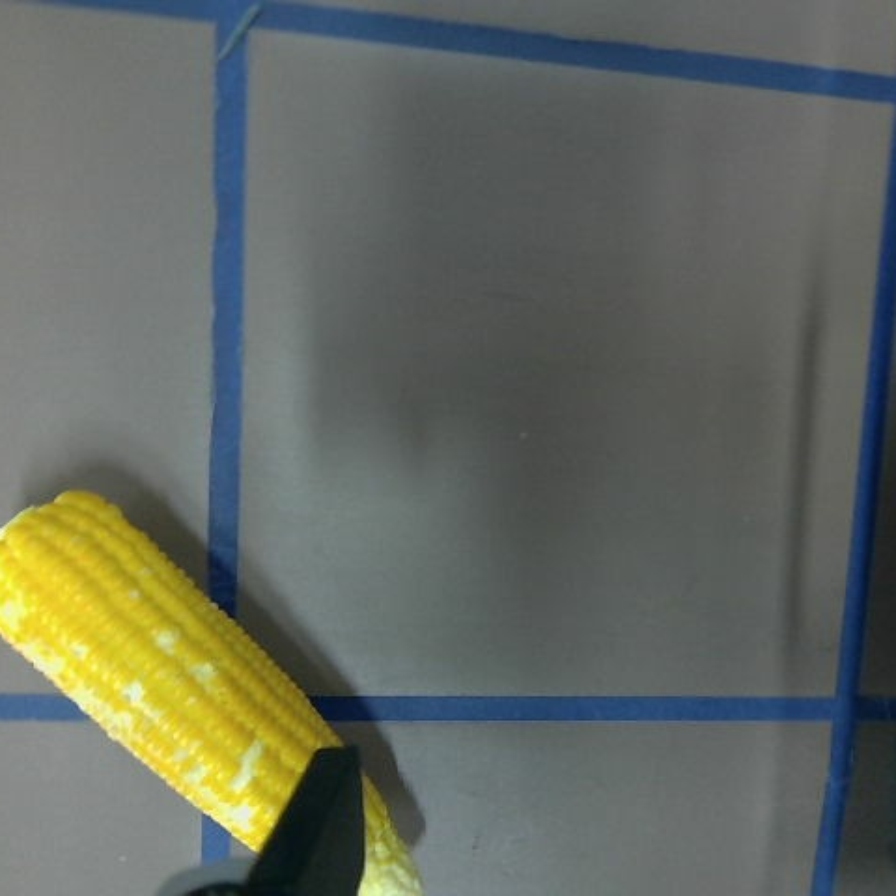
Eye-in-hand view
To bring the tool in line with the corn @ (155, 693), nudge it left.
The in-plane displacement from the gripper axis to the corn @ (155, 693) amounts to 132 millimetres to the left and 26 millimetres down.
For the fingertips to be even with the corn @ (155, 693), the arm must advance 96 millimetres.
